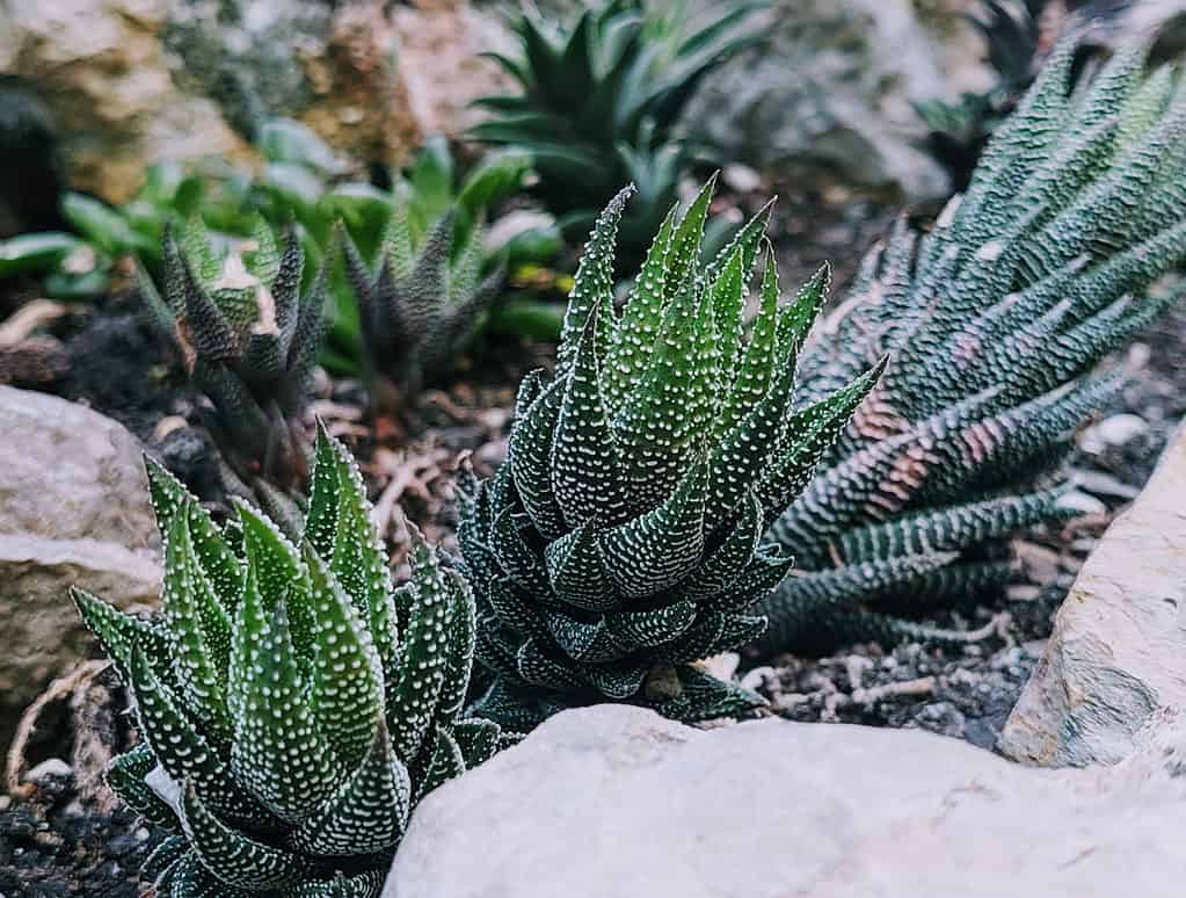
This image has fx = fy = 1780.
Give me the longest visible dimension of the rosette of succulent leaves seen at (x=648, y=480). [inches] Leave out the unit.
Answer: 4.7
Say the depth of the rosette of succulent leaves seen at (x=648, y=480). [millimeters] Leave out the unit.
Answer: 377
